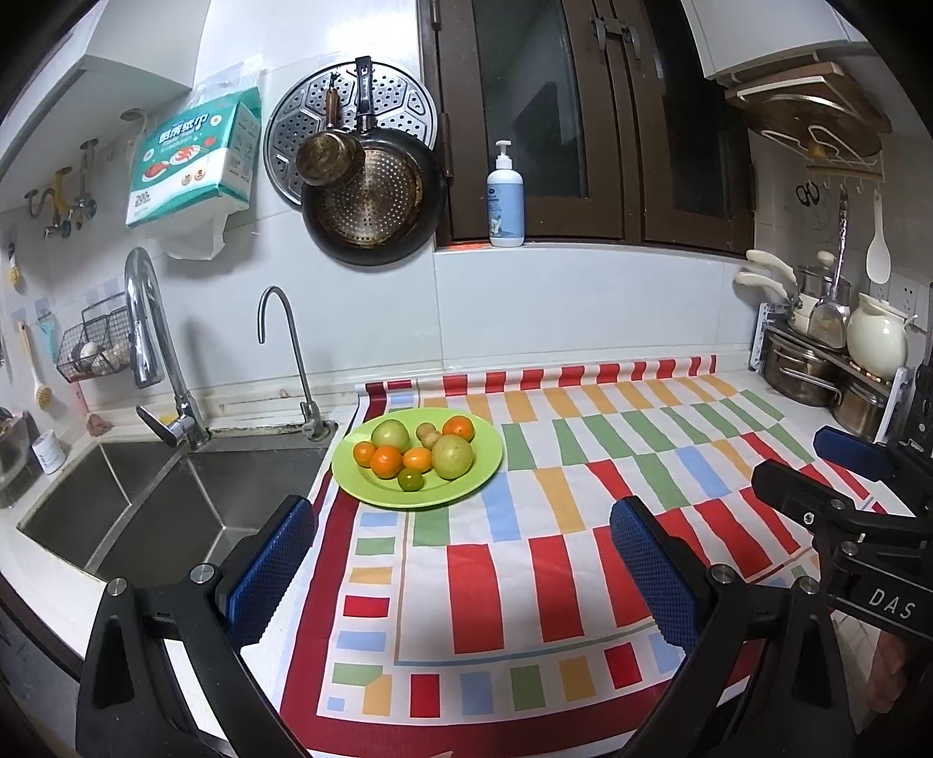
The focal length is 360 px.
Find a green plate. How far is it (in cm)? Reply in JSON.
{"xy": [357, 480], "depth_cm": 41.0}
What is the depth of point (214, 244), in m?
0.45
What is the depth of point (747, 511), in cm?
30.6
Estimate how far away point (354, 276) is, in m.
0.56
